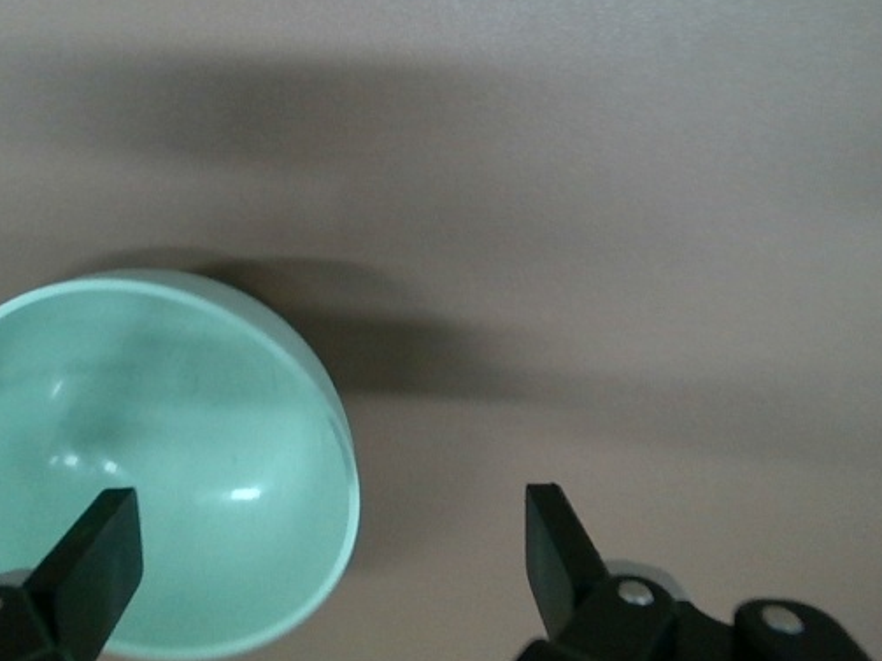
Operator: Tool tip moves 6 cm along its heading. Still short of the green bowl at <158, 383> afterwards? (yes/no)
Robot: yes
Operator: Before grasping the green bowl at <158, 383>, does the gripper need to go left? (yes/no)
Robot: yes
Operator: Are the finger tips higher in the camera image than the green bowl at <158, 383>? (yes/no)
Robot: no
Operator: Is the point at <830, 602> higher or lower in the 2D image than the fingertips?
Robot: lower
